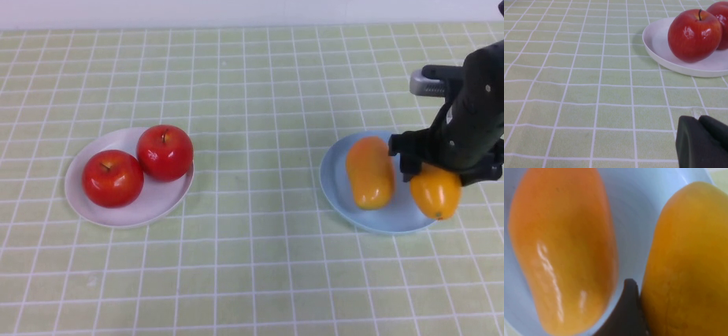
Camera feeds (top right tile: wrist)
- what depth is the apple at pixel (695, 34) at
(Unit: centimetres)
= 30.9
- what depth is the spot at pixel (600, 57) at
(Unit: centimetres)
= 37.5
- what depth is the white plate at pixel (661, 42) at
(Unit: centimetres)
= 40.9
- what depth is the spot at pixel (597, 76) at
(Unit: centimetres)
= 33.4
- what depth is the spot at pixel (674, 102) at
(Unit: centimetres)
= 29.1
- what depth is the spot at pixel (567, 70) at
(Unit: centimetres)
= 34.6
